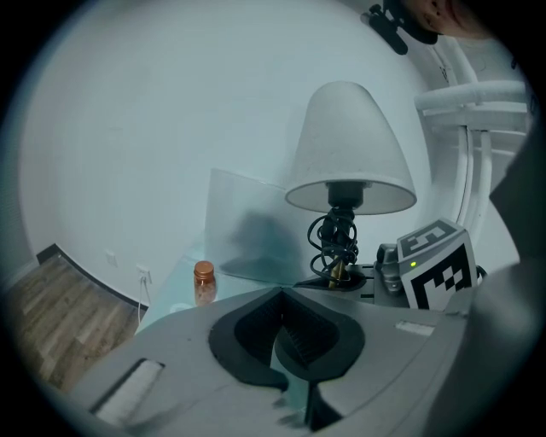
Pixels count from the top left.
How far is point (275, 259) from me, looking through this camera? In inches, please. Roughly 11.1 inches.
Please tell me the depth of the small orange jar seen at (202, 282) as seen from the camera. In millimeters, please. Approximately 178 millimeters.
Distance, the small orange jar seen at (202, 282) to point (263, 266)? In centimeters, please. Around 13.8 centimeters, point to point.
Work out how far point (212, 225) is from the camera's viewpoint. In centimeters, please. I'd say 24.0 centimeters.
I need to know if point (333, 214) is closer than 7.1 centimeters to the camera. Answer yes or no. no
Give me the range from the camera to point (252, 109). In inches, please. I'd say 13.7 inches.
